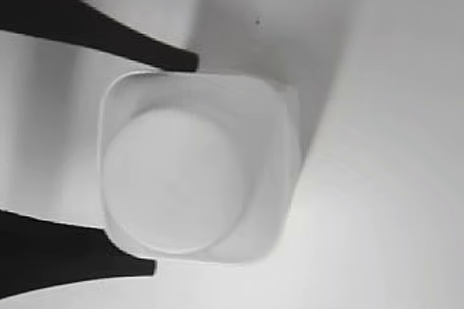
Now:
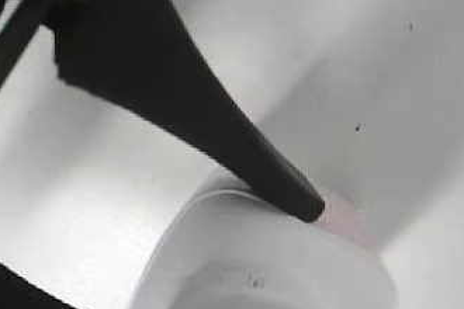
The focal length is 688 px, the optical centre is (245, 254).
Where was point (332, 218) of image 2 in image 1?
[226, 71]
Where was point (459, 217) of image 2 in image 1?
[371, 51]
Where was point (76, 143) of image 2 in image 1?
[61, 137]
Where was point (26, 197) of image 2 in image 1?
[44, 196]
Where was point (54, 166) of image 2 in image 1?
[53, 162]
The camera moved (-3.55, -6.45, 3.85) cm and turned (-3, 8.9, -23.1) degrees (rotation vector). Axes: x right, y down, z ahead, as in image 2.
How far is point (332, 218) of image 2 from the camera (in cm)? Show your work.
Match in image 1: (226, 71)
Lens distortion: small
Corrected for the turn = (226, 71) rotated by (3, -8.9, 23.1) degrees = (203, 17)
Disparity in y = 17 − 218 = -201 px
Pixels from centre = 17 − 254 = -237 px
Depth = (focal length × move down − pixels from centre × move ahead) / disparity = (688 × (-6.45) − (-237) × 3.85) / (-201) = (-4437.6 − (-912.45)) / (-201) = -3525.15 / (-201) = 17.5 cm
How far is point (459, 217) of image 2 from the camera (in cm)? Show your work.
Match in image 1: (371, 51)
Lens distortion: small
Corrected for the turn = (371, 51) rotated by (3, -8.9, 23.1) degrees = (342, 62)
Disparity in y = 62 − 217 = -155 px
Pixels from centre = 62 − 254 = -192 px
Depth = (focal length × move down − pixels from centre × move ahead) / disparity = (688 × (-6.45) − (-192) × 3.85) / (-155) = (-4437.6 − (-739.2)) / (-155) = -3698.4 / (-155) = 23.9 cm
